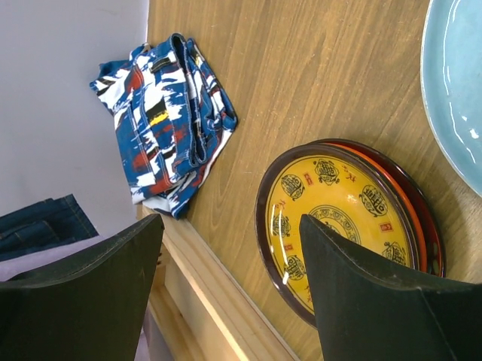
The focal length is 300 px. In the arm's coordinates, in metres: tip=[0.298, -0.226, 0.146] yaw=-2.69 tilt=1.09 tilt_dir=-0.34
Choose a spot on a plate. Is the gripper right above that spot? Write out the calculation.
Plate: at (450, 59)
Where the gripper would land: (352, 192)
Offset right in the picture: about 0.052 m
Offset up in the picture: about 0.082 m
Picture right, in the arm's axes = (cos(yaw), sin(yaw)) = (cos(-2.69), sin(-2.69)) = (-0.900, -0.436)
Picture up, in the arm's axes = (-sin(yaw), cos(yaw)) = (0.436, -0.900)
Move = offset right * picture right + offset up * picture up = 0.052 * (-0.900, -0.436) + 0.082 * (0.436, -0.900) = (-0.011, -0.096) m
Goal = tip + move = (0.298, -0.226) + (-0.011, -0.096) = (0.287, -0.322) m
Distance to move = sqrt((-0.011)^2 + (-0.096)^2) = 0.097 m
Lined up (within 0.02 m)? 0.097 >= 0.02, so no
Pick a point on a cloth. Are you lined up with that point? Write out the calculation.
Cloth: at (166, 101)
Where the gripper would land: (352, 192)
Offset right in the picture: about -0.285 m
Offset up in the picture: about 0.082 m
Picture right, in the arm's axes = (cos(yaw), sin(yaw)) = (cos(-2.69), sin(-2.69)) = (-0.900, -0.436)
Picture up, in the arm's axes = (-sin(yaw), cos(yaw)) = (0.436, -0.900)
Move = offset right * picture right + offset up * picture up = -0.285 * (-0.900, -0.436) + 0.082 * (0.436, -0.900) = (0.292, 0.050) m
Goal = tip + move = (0.298, -0.226) + (0.292, 0.050) = (0.590, -0.176) m
Distance to move = sqrt(0.292^2 + 0.050^2) = 0.296 m
Lined up (within 0.02 m)? 0.296 >= 0.02, so no
